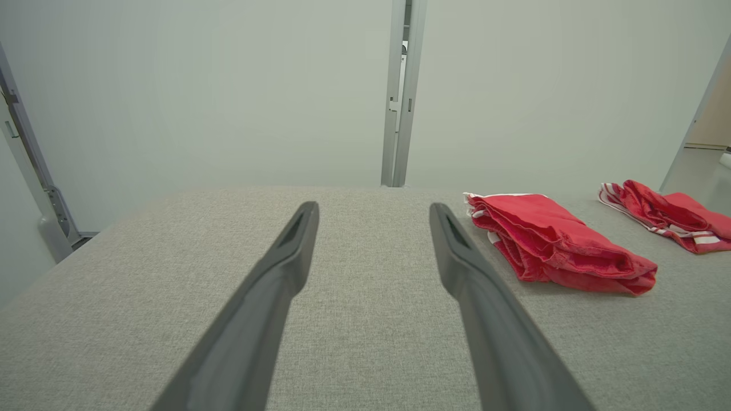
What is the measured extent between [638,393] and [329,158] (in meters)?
0.752

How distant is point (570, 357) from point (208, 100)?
0.878 metres

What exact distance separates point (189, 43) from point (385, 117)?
53.0 centimetres

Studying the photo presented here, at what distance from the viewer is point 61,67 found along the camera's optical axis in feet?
2.204

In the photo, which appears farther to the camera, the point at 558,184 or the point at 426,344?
the point at 558,184

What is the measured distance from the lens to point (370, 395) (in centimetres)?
20.6

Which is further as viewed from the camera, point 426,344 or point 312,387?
point 426,344

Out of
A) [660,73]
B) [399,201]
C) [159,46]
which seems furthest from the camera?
[660,73]

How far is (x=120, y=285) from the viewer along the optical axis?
0.287 m

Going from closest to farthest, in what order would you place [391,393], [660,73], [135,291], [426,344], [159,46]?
1. [391,393]
2. [426,344]
3. [135,291]
4. [159,46]
5. [660,73]

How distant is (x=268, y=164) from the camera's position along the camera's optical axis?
2.709 feet

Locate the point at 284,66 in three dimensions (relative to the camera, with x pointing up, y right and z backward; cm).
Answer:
(33.5, -20.7, -71.5)

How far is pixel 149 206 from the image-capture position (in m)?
0.461

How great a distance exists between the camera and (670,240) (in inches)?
15.87

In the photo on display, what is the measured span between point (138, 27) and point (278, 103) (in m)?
0.371

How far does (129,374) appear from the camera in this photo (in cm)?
20.7

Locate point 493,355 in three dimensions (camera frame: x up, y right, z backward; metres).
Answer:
(-0.037, 0.029, -0.062)

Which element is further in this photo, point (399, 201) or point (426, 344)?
point (399, 201)

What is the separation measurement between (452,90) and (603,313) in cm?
64.5

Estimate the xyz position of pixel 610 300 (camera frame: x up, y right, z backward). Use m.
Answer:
(-0.113, 0.265, -0.287)

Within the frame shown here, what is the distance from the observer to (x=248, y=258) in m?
0.326

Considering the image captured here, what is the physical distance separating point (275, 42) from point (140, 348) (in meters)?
0.695

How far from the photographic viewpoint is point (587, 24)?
71.1 centimetres
